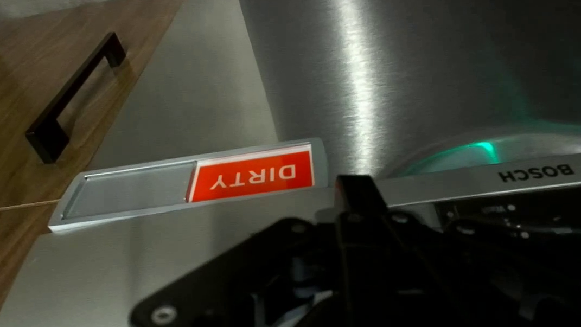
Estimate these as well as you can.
Tell me how far into the scene the Bosch dishwasher located at (429, 45) sits, measured from the camera. 364mm from the camera.
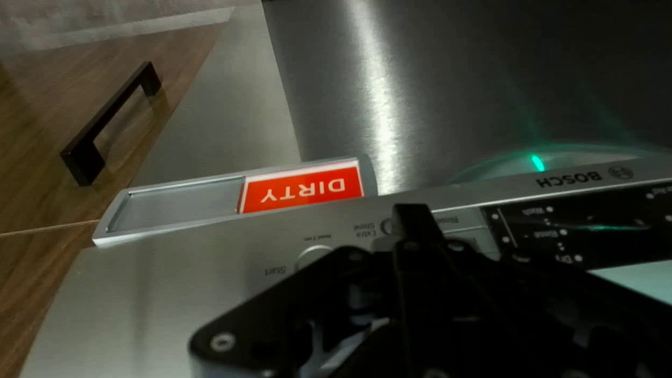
Tell me how far into the scene the dark cabinet handle located at (107, 117) sits, measured from the camera. 384mm from the camera.
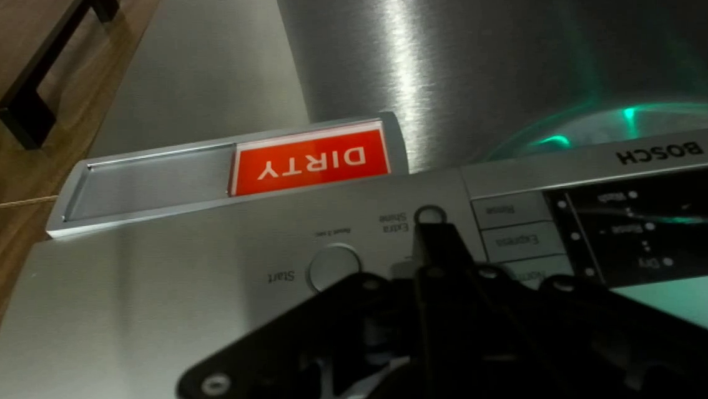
Tell me how far into the scene the red DIRTY sign located at (311, 161) sits, measured from the camera. 232mm from the camera.
